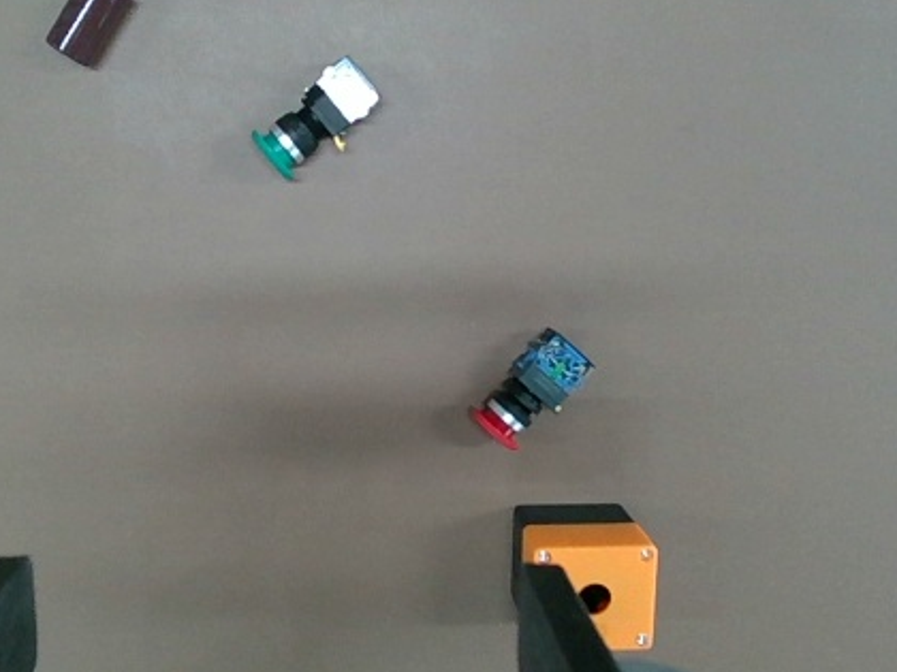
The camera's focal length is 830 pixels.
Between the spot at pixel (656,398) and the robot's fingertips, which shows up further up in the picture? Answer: In the picture, the spot at pixel (656,398) appears further up.
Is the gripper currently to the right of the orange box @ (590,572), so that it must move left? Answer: No.
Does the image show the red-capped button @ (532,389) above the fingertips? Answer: Yes.
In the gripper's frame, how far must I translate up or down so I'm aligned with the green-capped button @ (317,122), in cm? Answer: It's 12 cm up.
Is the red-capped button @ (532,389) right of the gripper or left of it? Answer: It's right for the red-capped button @ (532,389).
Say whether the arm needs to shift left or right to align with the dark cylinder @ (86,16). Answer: Confirmed: left.
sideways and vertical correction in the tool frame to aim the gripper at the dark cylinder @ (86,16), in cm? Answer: In gripper coordinates, pointing the fingers straight at the dark cylinder @ (86,16) calls for a shift of 14 cm left and 18 cm up.
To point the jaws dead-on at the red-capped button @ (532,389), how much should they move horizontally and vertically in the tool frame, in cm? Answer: The gripper should go 14 cm right and 5 cm down.
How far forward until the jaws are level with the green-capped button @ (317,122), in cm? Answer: The green-capped button @ (317,122): 36 cm.
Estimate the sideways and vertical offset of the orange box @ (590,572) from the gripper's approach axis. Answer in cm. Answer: The in-plane displacement from the gripper axis to the orange box @ (590,572) amounts to 17 cm right and 16 cm down.
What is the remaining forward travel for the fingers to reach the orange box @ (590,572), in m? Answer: I'd say 0.33 m.
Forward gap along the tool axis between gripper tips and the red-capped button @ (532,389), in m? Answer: Still 0.36 m.
